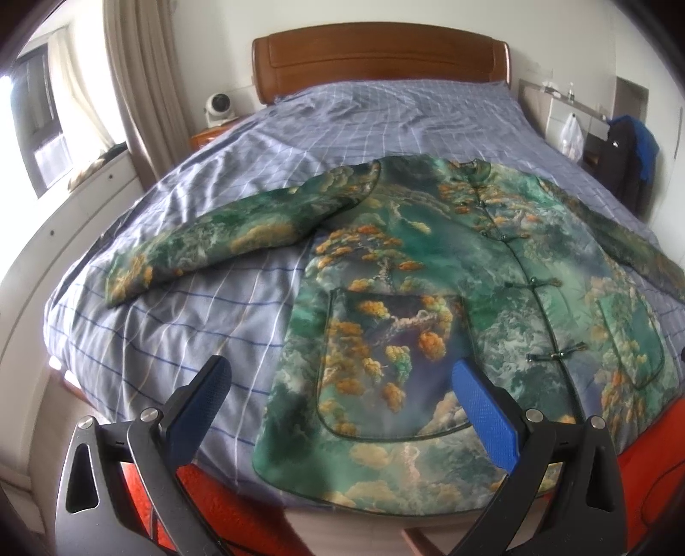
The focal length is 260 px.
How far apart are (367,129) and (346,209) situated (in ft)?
2.10

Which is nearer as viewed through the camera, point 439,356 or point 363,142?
point 439,356

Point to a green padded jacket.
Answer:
[428, 278]

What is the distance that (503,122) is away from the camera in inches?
40.55

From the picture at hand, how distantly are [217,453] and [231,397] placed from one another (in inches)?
2.33

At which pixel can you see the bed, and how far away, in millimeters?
(203, 181), 567 millimeters

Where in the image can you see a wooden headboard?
(380, 56)

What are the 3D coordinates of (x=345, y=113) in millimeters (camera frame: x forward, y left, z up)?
(1034, -18, 788)

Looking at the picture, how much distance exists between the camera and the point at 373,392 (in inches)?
8.07

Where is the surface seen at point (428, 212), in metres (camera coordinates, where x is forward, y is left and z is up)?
(0.374, -0.131, 0.110)

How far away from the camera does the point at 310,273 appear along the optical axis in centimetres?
30.1

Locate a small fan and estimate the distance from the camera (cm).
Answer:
[218, 107], 157.5 cm

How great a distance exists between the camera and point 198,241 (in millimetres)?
343

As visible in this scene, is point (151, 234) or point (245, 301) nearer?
point (245, 301)

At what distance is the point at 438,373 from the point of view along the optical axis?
0.21m

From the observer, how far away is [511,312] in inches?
9.37

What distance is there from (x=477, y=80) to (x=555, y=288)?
6.407 feet

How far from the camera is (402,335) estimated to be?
23.6cm

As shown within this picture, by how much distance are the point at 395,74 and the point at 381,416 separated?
1.99 metres

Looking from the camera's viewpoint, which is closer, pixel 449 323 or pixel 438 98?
pixel 449 323

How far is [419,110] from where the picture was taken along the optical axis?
1.11 m
